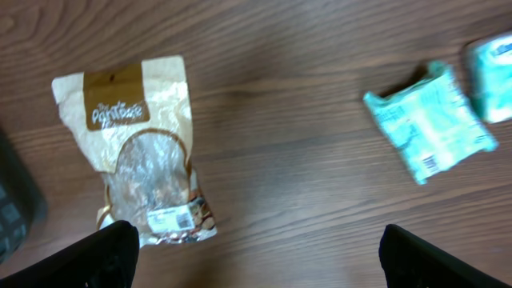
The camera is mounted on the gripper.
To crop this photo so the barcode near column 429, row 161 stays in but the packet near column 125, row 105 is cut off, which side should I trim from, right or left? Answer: left
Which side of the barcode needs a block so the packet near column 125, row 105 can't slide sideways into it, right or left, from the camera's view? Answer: left
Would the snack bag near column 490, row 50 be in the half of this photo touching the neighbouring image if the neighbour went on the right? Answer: yes
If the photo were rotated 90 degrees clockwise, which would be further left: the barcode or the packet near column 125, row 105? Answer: the barcode
